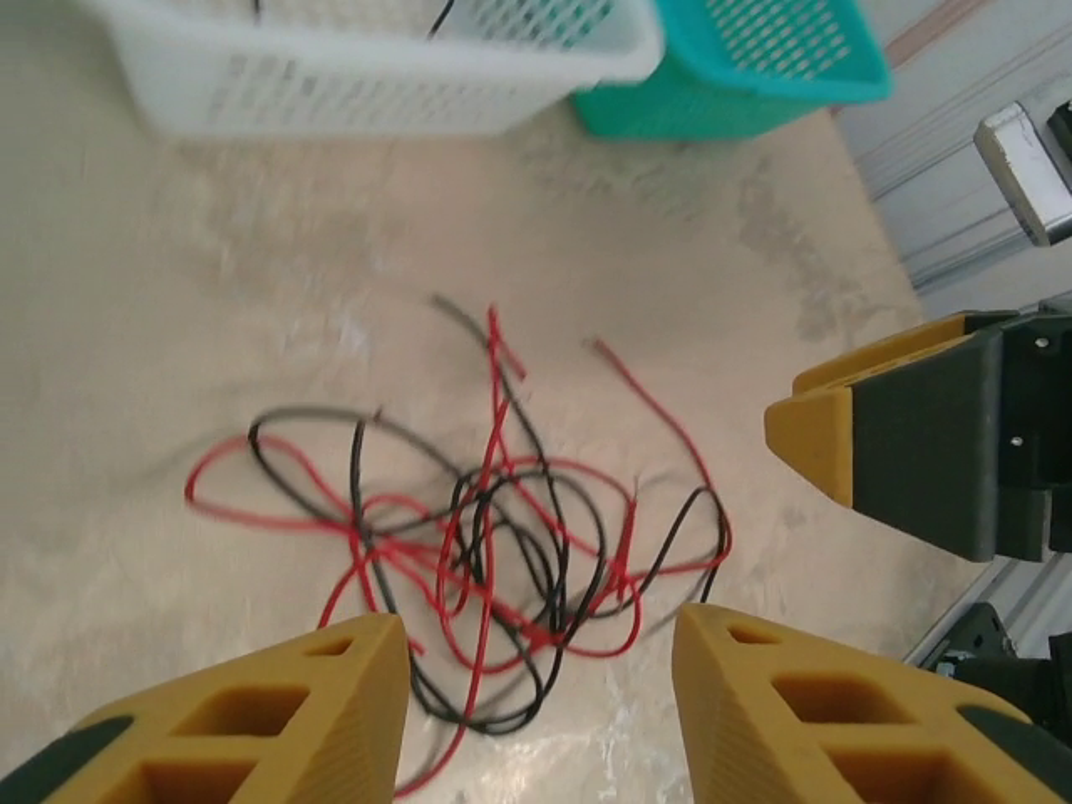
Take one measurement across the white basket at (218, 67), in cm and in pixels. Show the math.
True size ≈ 22.9 cm
Opposite edges: (124, 68), (654, 68)
Apparent size = 654 - 124 = 530 px
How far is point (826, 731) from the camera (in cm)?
6.0
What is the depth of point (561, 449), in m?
0.35
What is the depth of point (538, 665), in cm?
30.4
